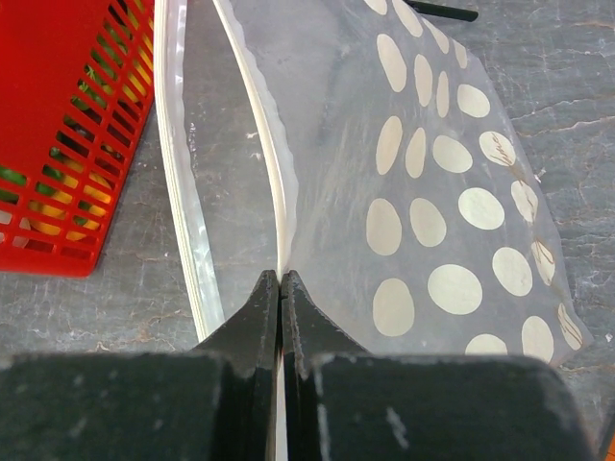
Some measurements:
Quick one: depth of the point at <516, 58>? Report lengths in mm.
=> Looks like 372mm.
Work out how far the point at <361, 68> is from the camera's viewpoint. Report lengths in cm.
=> I'd say 18.7cm.
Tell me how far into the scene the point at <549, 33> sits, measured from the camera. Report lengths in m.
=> Close to 0.372m.
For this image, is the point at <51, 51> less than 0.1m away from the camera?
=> No
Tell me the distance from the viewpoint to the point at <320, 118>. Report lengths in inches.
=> The depth is 6.3in.
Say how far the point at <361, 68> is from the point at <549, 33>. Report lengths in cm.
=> About 28.1cm.
